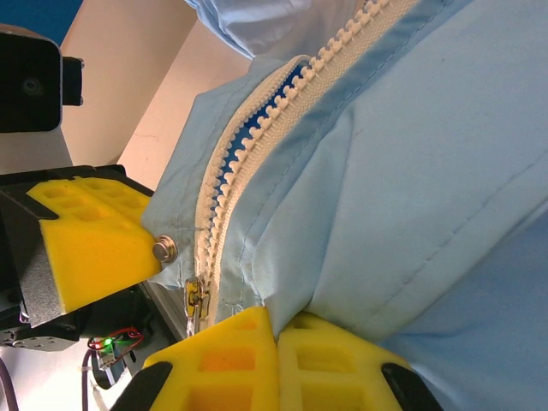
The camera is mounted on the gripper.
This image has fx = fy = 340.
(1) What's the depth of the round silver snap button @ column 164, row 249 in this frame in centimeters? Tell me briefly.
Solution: Close to 11.4 cm.
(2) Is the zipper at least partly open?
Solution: Yes, it is partly open.
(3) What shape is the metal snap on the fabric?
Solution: The metal snap is round.
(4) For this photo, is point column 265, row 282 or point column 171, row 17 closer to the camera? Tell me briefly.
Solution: Point column 265, row 282, I think.
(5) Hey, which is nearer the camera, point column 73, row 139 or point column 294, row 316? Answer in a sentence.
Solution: Point column 294, row 316 is closer to the camera.
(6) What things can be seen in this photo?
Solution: A light blue garment with a cream zipper and a metal snap, yellow gripper fingers, and some black robot parts with wires.
